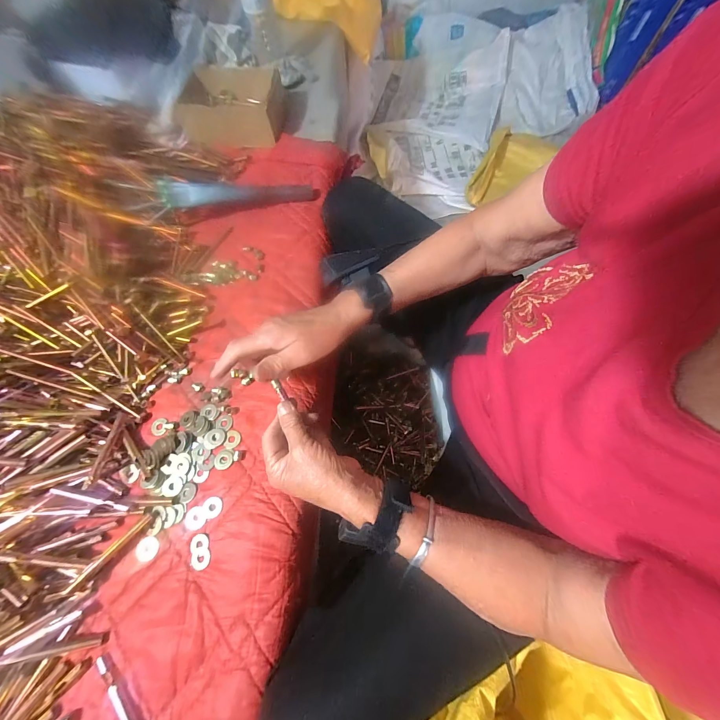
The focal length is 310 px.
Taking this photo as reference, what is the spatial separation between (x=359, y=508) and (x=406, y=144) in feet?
4.451

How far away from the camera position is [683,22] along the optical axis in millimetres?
1028

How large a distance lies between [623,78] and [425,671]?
6.028 feet

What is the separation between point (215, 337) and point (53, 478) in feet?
0.783

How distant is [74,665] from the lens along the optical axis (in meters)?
0.301

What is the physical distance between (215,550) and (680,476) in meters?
0.398

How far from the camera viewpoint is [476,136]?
45.66 inches

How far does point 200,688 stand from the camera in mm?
289

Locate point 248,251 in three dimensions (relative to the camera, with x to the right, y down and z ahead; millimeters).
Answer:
(-183, -178, 503)

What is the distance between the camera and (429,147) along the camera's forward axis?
1172mm

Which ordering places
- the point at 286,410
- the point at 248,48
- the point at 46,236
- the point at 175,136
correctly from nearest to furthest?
the point at 286,410 → the point at 46,236 → the point at 175,136 → the point at 248,48

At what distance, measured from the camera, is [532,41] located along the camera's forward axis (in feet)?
3.676

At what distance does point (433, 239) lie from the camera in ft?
1.161

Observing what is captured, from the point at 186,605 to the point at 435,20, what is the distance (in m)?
1.878

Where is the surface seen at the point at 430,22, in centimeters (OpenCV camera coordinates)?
(28.2, -134.2, 121.3)

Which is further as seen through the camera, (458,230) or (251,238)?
(251,238)

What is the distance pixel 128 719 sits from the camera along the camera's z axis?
0.931 feet

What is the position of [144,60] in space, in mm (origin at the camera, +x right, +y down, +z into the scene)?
(-439, -610, 622)

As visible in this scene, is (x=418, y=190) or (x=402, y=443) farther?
(x=418, y=190)

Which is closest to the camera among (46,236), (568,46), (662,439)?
(662,439)

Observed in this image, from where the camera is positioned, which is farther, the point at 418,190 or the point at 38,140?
the point at 418,190

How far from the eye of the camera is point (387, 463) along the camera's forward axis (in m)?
0.676

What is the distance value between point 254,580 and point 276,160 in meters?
0.673
